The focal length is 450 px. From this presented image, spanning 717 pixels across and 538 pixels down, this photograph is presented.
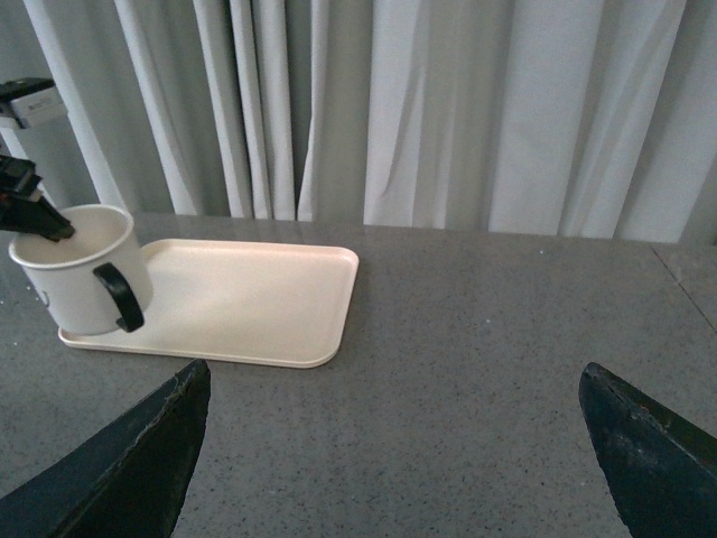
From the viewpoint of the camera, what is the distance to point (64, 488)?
6.2 centimetres

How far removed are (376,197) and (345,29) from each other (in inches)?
8.81

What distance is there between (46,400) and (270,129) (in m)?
0.43

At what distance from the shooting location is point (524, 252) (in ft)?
2.04

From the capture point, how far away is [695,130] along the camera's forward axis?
0.54 metres

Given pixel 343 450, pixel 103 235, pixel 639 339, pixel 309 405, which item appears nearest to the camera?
pixel 343 450

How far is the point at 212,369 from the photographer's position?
17.13 inches

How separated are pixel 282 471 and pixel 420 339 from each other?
19.6cm

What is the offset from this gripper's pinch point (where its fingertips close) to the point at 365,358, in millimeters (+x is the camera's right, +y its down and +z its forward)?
(-1, 61, 346)

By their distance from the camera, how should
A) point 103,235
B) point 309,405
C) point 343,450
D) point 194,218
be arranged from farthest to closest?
point 194,218
point 103,235
point 309,405
point 343,450

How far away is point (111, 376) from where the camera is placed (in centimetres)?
42.8

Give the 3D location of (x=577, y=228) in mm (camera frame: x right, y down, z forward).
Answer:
(315, -67, 639)

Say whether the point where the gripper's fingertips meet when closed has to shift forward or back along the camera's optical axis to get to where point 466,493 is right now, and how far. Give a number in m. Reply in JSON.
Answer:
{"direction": "forward", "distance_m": 0.224}

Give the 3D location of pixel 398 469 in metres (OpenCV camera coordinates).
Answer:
(0.030, 0.150, 0.341)

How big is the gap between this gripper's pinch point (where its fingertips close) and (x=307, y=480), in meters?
0.27

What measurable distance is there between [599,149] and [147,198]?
0.70 metres

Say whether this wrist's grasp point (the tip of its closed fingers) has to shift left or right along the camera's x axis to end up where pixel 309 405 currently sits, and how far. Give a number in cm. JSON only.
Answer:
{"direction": "left", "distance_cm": 5.1}

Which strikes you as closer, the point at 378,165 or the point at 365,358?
the point at 365,358

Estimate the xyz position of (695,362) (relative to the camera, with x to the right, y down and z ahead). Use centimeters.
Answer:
(33.0, 8.7, 43.4)

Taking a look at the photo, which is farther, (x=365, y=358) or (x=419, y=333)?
(x=419, y=333)

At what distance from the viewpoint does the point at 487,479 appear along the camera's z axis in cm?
33.4

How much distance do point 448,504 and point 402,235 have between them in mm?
414

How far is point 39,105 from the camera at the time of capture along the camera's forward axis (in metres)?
0.35

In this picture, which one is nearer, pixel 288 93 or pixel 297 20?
pixel 297 20

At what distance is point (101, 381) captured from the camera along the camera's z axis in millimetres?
422

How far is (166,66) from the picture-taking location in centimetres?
62.0

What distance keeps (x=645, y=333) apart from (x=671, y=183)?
23.4 centimetres
